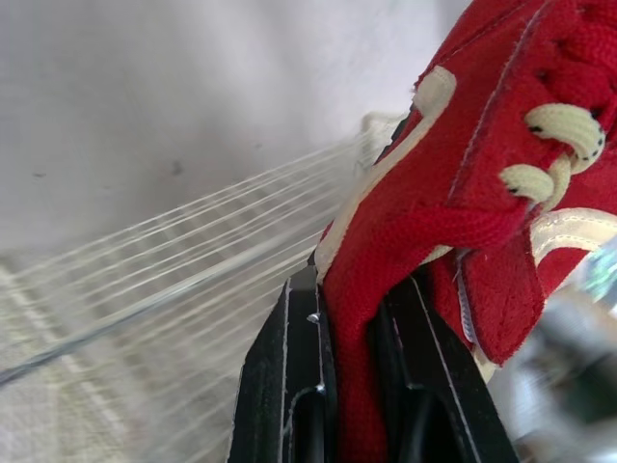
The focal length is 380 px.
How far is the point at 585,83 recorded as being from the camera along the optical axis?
6.3 centimetres

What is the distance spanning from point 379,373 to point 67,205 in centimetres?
18.5

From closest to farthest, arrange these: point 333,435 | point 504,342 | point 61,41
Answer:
1. point 333,435
2. point 504,342
3. point 61,41

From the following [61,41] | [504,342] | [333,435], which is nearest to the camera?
[333,435]

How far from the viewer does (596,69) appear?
0.06m

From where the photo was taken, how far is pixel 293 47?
0.727 ft

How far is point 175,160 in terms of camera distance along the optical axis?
0.21 meters

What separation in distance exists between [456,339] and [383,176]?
0.03 metres

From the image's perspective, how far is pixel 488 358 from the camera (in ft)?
0.27

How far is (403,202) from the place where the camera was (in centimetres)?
6.2

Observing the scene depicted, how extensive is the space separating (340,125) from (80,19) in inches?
6.18

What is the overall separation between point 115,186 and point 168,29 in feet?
0.28

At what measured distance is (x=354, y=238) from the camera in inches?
2.69

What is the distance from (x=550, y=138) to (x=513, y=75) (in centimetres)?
1.3

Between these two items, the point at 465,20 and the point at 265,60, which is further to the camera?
the point at 265,60

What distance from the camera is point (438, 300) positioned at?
0.08 m

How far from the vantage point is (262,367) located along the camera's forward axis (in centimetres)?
6.1

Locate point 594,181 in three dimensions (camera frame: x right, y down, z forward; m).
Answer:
(0.065, -0.012, 0.084)

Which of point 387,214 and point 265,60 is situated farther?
point 265,60

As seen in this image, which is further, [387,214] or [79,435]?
[79,435]

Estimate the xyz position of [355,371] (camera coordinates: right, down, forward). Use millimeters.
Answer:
(8, 24, 65)

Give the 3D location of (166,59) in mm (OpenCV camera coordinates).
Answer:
(-72, -87, 188)

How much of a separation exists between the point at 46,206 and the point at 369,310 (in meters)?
0.18
